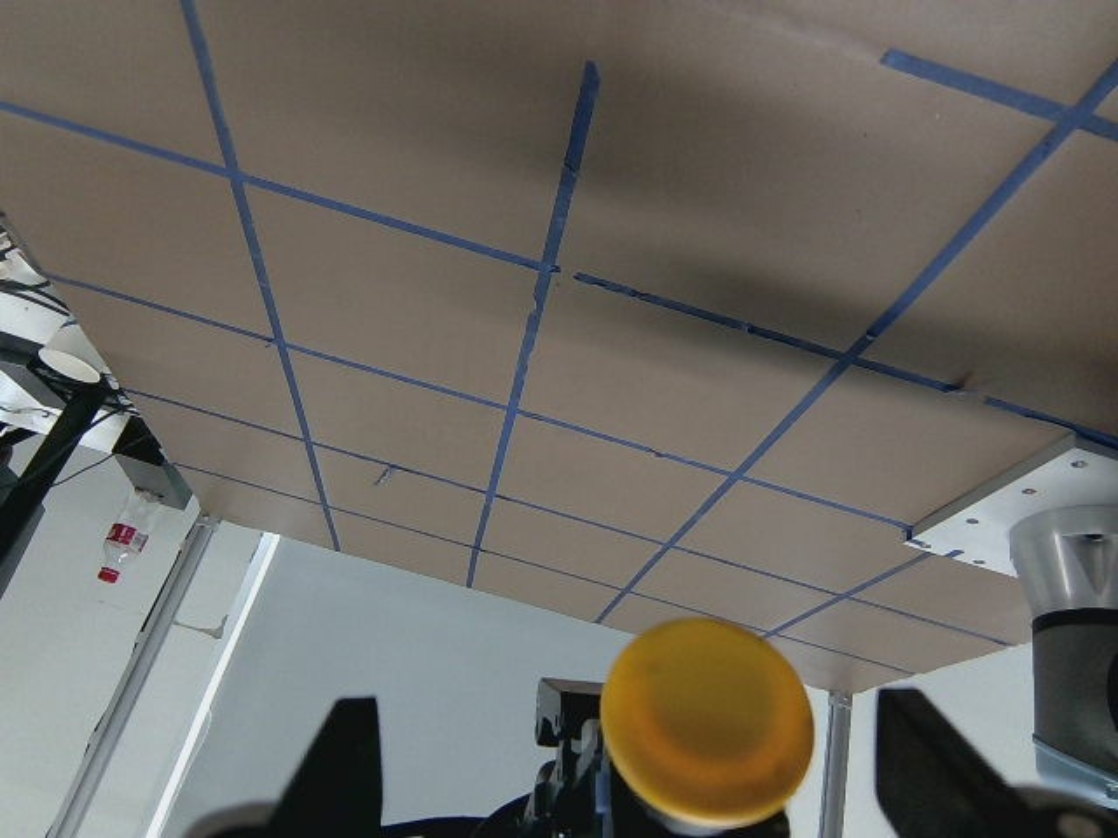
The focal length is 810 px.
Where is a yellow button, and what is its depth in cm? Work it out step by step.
Location: (708, 732)
Opposite edges: (611, 675), (804, 772)
Size in pixels = √((804 − 611)² + (772 − 675)²) = 216 px
Physical size ≈ 3.7 cm
Distance from the camera = focal length × physical size / size in pixels = 810 × 3.7 / 216 = 13.9 cm
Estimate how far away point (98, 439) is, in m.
1.33
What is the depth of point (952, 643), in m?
1.12
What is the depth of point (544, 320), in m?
0.67
